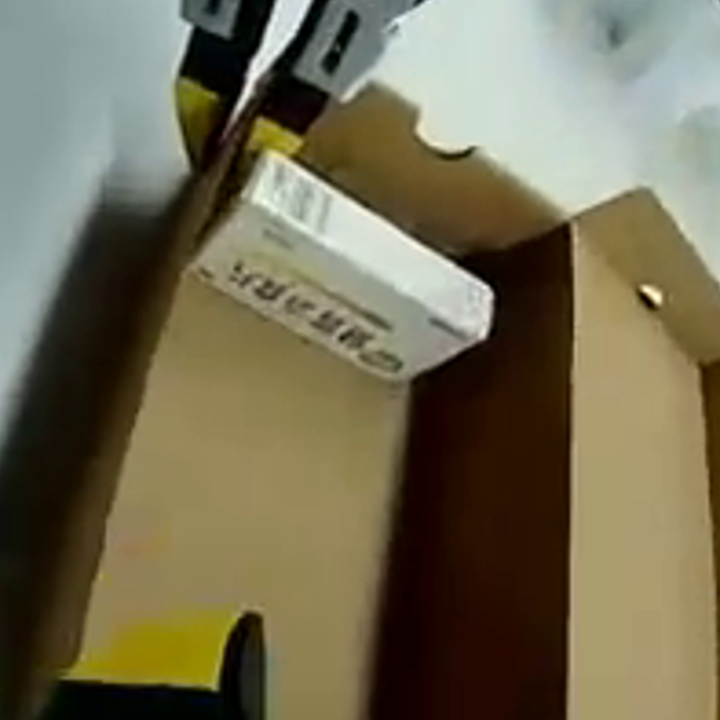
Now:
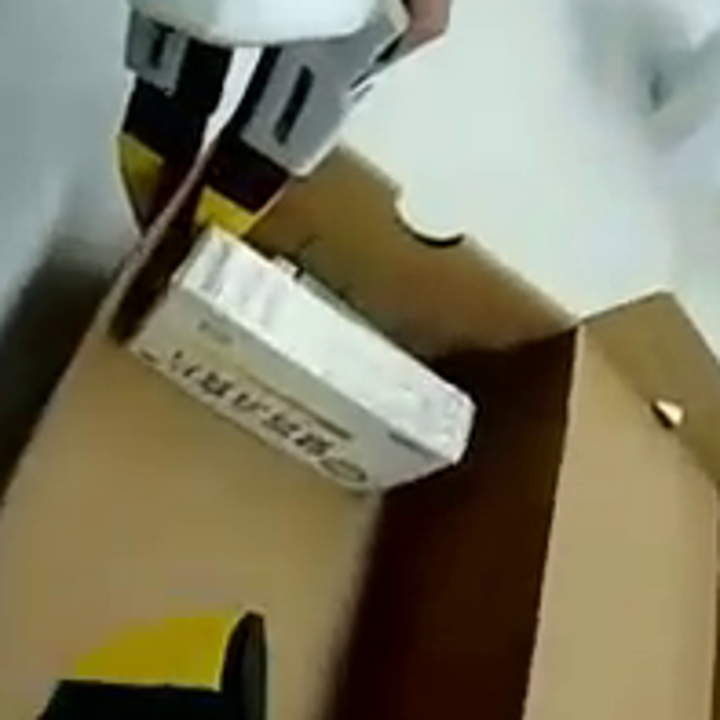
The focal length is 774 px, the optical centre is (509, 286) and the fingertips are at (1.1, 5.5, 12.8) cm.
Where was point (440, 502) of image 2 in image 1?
[466, 383]
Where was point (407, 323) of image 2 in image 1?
[429, 226]
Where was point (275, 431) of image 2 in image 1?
[321, 329]
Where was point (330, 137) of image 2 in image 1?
[371, 67]
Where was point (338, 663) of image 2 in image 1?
[390, 525]
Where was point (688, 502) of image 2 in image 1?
[675, 379]
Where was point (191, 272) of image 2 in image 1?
[257, 188]
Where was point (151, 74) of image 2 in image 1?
[208, 23]
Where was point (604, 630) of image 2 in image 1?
[610, 491]
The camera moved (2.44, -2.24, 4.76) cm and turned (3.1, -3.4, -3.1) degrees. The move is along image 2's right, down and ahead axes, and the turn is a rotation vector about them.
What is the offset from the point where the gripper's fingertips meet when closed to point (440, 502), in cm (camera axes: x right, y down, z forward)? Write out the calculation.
In image 1: (466, 383)
Lens distortion: small
Corrected for the turn = (466, 383) rotated by (-3.1, 3.4, 3.1) degrees = (505, 424)
Disparity in y = 424 − 502 = -78 px
Pixels from centre = 424 − 286 = 138 px
Depth = (focal length × move down − pixels from centre × move ahead) / disparity = (774 × (-2.24) − 138 × 4.76) / (-78) = (-1733.76 − 656.88) / (-78) = -2390.64 / (-78) = 30.6 cm
Right of the camera ≈ -2.8 cm
Down from the camera ≈ 8.8 cm
From the fingertips = (right, down, depth) − fingertips = (-2.8, 8.8, 30.6) − (1.1, 5.5, 12.8) = (-3.9, 3.3, 17.8) cm
Is that point where the fingertips would close? no
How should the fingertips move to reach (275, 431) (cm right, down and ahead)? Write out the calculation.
In image 1: (321, 329)
Lens distortion: small
Corrected for the turn = (321, 329) rotated by (-3.1, 3.4, 3.1) degrees = (365, 361)
Disparity in x = 365 − 275 = 90 px
Pixels from centre = 365 − 509 = -144 px
Depth = (focal length × move right − pixels from centre × move ahead) / disparity = (774 × 2.44 − (-144) × 4.76) / 90 = (1888.56 − (-685.44)) / 90 = 2574 / 90 = 28.6 cm
Right of the camera ≈ -9.1 cm
Down from the camera ≈ 5.6 cm
From the fingertips = (right, down, depth) − fingertips = (-9.1, 5.6, 28.6) − (1.1, 5.5, 12.8) = (-10.2, 0.1, 15.8) cm
Is that point where the fingertips would close? no
